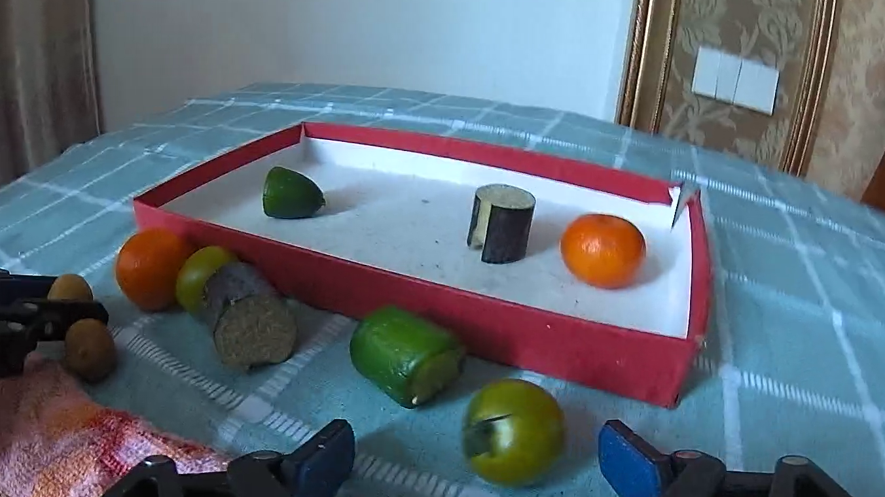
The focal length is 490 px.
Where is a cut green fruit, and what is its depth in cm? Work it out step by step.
Position in the image: (403, 352)
Edge pixels: (363, 320), (447, 386)
Size in the image = √((447 − 363)² + (386 − 320)²) = 107 px
Physical size ≈ 3.9 cm
Depth = focal length × physical size ÷ size in the image = 490 × 3.9 ÷ 107 = 17.9 cm
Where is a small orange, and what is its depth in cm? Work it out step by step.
Position in the image: (603, 250)
Edge pixels: (565, 231), (639, 268)
Size in the image = √((639 − 565)² + (268 − 231)²) = 83 px
Physical size ≈ 4.3 cm
Depth = focal length × physical size ÷ size in the image = 490 × 4.3 ÷ 83 = 25.4 cm
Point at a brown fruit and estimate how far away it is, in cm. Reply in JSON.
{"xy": [90, 356], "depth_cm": 15.5}
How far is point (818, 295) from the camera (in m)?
0.281
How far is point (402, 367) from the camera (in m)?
0.162
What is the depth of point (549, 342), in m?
0.184
